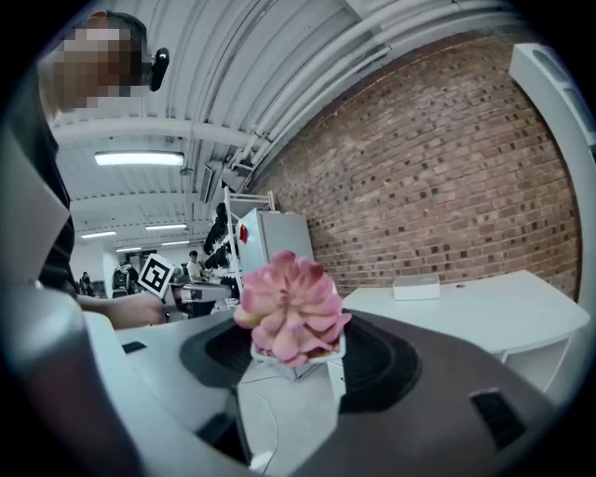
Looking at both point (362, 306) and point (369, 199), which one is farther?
point (369, 199)

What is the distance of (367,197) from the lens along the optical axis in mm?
998

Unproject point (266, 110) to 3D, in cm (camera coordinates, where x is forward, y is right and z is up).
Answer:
(139.0, -41.9, 164.8)

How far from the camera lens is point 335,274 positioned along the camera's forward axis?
127.5 centimetres

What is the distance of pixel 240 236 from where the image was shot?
1.191 m

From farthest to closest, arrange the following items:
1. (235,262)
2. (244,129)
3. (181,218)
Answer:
(181,218) → (244,129) → (235,262)

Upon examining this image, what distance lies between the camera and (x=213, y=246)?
8.629 feet

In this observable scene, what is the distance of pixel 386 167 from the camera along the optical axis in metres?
0.859

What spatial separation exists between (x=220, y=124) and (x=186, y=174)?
33.52 inches

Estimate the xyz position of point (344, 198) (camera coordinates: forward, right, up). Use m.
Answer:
(1.148, 0.382, 0.349)

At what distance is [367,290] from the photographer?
100.3 centimetres

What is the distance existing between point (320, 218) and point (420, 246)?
2.870 feet

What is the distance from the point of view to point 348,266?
1.170 meters

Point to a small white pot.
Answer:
[295,363]

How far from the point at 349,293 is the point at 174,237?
5308 mm

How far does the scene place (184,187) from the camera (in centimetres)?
223.4

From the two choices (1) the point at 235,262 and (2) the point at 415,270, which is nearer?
(2) the point at 415,270

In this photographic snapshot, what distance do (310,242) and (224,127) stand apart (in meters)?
1.924
